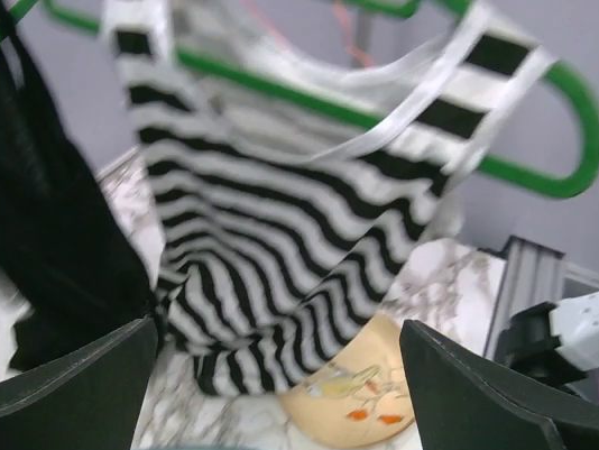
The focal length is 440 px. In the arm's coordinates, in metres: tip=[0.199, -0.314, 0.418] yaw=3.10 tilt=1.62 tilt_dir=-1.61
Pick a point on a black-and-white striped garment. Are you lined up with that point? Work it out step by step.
Black-and-white striped garment: pixel (316, 184)
Where the gripper would land if lowered straight down: below the image
Error right in the image ≈ 0.026 m
Error up in the image ≈ 0.188 m
Image right, in the arm's axes = (cos(yaw), sin(yaw)) = (cos(3.10), sin(3.10)) = (-0.999, 0.042)
Image up, in the arm's axes = (-sin(yaw), cos(yaw)) = (-0.042, -0.999)
Move = error right · image right + error up · image up = 0.026 · (-0.999, 0.042) + 0.188 · (-0.042, -0.999) = (-0.034, -0.187) m
Goal = tip + move = (0.199, -0.314) + (-0.034, -0.187) = (0.165, -0.501) m
Distance to move = √((-0.034)² + (-0.187)²) = 0.190 m
Lined up (within 0.02 m)? 0.190 ≥ 0.02, so no
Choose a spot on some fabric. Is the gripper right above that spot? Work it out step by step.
Fabric: pixel (21, 191)
Where the gripper would land if lowered straight down: below the image
Error right in the image ≈ -0.249 m
Error up in the image ≈ 0.255 m
Image right, in the arm's axes = (cos(yaw), sin(yaw)) = (cos(3.10), sin(3.10)) = (-0.999, 0.042)
Image up, in the arm's axes = (-sin(yaw), cos(yaw)) = (-0.042, -0.999)
Move = error right · image right + error up · image up = -0.249 · (-0.999, 0.042) + 0.255 · (-0.042, -0.999) = (0.238, -0.265) m
Goal = tip + move = (0.199, -0.314) + (0.238, -0.265) = (0.437, -0.579) m
Distance to move = √(0.238² + (-0.265)²) = 0.356 m
Lined up (within 0.02 m)? 0.356 ≥ 0.02, so no
